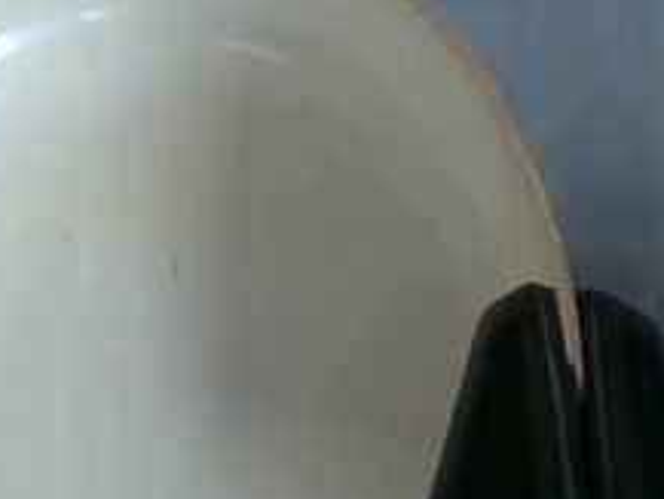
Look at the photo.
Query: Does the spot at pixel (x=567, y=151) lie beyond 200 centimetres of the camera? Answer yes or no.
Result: no
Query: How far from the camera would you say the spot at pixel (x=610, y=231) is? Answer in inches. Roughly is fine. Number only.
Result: 36
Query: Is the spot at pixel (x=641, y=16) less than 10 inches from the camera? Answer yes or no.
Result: no
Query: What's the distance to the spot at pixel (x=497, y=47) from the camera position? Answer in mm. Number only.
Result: 944
